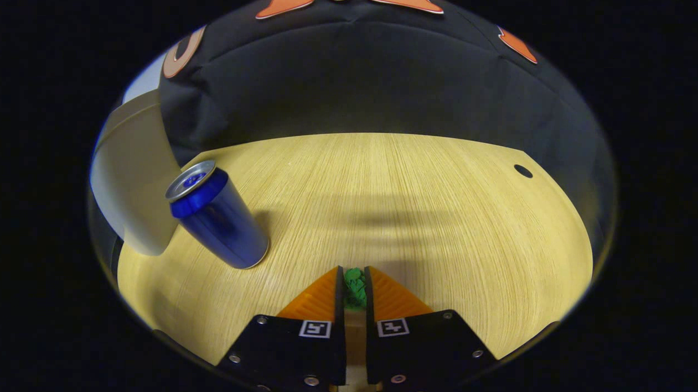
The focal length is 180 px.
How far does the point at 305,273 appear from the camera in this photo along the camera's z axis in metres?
0.15

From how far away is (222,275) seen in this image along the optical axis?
145 millimetres

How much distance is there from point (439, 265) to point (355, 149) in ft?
0.87

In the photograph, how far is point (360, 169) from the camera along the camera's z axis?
0.28 meters

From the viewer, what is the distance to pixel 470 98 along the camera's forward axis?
25.3 cm

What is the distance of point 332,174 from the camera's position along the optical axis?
270 millimetres

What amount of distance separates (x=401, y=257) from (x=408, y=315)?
0.09 metres

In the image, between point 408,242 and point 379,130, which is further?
point 379,130

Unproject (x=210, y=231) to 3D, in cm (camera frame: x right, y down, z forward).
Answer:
(-10.7, 3.0, 10.4)

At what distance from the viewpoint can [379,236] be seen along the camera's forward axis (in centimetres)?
18.0

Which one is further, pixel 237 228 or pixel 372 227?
pixel 372 227

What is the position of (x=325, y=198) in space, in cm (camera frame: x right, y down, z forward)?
(-3.1, 0.3, 23.1)

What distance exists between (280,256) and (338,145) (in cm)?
26.3

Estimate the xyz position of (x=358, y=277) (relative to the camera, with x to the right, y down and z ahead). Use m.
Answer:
(0.008, 0.071, 0.124)

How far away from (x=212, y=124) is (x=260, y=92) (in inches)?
7.89

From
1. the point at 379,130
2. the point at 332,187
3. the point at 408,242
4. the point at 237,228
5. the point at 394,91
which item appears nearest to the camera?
the point at 237,228

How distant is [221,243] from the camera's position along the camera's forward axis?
0.12 m

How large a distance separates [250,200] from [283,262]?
0.435 ft

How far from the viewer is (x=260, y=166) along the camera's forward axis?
314 mm

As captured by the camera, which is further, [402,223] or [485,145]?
[485,145]

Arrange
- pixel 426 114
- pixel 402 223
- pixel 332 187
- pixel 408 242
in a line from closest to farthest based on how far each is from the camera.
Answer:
pixel 408 242 < pixel 402 223 < pixel 332 187 < pixel 426 114

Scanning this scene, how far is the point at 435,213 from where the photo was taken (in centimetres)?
19.8

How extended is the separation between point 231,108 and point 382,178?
16.05 inches
